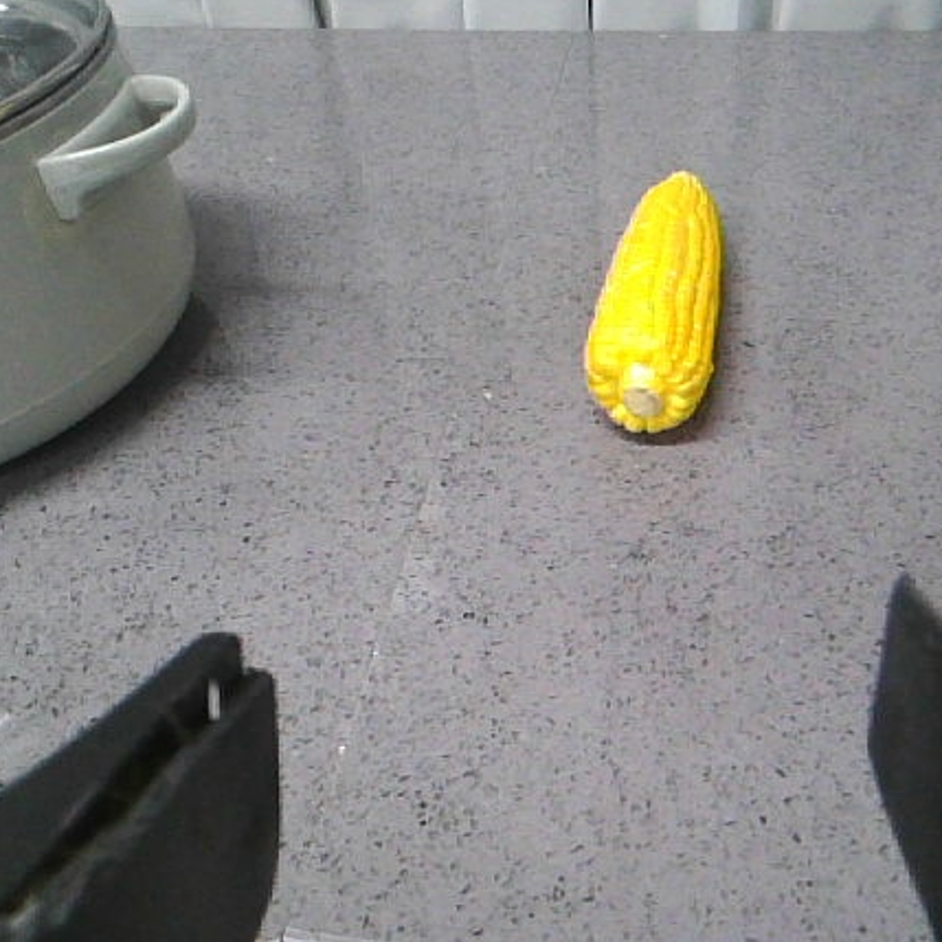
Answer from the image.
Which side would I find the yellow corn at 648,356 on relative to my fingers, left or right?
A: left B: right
B
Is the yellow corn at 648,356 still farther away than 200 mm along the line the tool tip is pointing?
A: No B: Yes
B
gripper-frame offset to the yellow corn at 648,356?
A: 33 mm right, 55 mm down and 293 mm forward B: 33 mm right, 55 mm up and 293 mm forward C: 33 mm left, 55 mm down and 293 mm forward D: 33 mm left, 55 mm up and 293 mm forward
A
